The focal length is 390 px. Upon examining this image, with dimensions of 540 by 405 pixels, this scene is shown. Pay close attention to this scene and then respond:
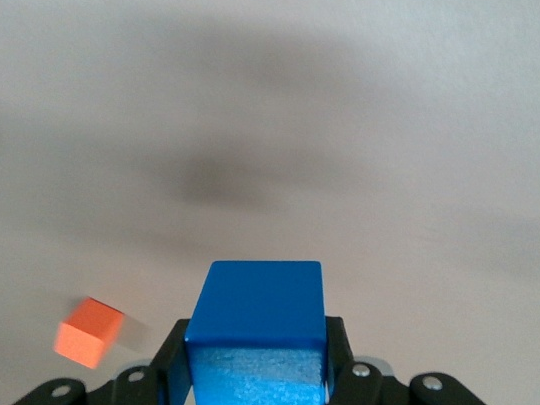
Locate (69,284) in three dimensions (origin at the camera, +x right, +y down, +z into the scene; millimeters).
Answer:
(-248, 101, 487)

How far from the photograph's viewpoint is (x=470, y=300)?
39.1cm

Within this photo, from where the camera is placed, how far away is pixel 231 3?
1.072ft

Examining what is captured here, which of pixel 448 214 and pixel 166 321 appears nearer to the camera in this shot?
pixel 448 214

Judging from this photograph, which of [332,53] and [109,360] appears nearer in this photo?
[332,53]

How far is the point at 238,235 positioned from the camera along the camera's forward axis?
1.359 ft

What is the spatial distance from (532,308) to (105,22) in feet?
1.64

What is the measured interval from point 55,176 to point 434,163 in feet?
1.29

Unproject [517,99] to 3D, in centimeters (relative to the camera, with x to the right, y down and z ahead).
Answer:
(20.8, -8.6, 31.2)

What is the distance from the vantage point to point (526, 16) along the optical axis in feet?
0.95

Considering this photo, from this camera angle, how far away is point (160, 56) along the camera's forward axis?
356mm

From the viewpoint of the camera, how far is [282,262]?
0.17 metres

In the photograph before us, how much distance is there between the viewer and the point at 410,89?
12.84 inches

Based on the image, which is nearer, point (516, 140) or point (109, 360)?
point (516, 140)

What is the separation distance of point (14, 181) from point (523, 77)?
519mm

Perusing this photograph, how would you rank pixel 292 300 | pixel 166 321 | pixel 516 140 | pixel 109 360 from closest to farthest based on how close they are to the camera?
1. pixel 292 300
2. pixel 516 140
3. pixel 166 321
4. pixel 109 360

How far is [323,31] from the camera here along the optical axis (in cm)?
32.2

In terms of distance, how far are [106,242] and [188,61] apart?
23.0cm

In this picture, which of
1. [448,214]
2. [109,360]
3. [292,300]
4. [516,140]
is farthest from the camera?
[109,360]

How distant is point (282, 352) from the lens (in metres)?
0.13

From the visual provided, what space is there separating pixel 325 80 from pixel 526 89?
0.17m

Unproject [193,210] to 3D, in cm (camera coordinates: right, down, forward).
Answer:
(-8.0, 0.8, 41.3)

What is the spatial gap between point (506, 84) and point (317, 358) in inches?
11.65
